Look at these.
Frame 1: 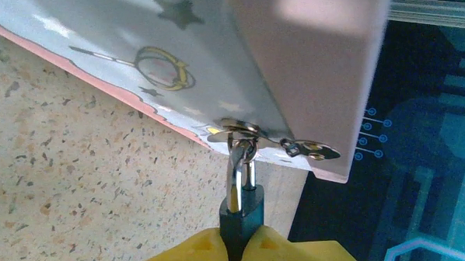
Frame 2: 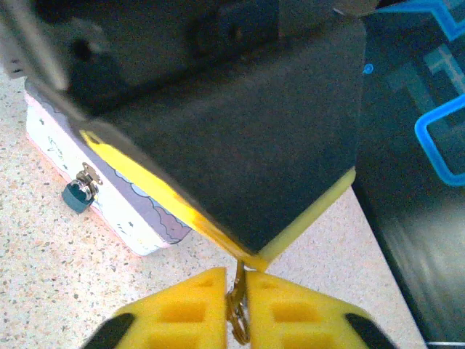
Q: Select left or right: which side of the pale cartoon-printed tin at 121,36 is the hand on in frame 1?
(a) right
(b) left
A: a
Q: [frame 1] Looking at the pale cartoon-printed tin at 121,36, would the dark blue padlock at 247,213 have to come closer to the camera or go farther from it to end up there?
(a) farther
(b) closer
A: b
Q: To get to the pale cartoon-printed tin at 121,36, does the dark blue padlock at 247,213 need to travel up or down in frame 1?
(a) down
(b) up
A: b
